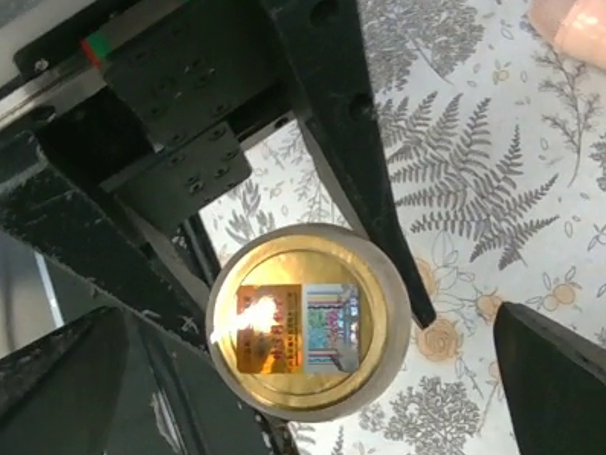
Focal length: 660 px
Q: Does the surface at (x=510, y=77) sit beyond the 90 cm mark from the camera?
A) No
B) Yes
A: A
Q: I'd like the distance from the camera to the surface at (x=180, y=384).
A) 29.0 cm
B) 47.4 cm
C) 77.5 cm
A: B
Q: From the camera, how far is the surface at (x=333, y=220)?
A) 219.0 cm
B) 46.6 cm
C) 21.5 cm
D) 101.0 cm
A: B
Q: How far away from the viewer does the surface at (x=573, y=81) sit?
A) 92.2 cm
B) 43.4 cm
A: B
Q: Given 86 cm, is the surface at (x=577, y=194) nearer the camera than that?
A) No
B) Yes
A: B
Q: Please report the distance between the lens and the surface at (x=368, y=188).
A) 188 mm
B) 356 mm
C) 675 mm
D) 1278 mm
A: A
